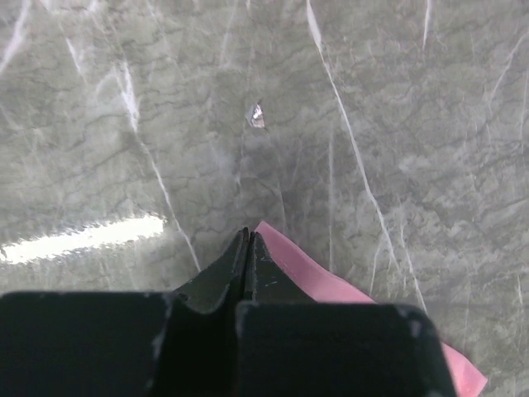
Operator: Need to know: does aligning with the pink cloth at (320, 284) require a leftward move of the jaws?
Robot: no
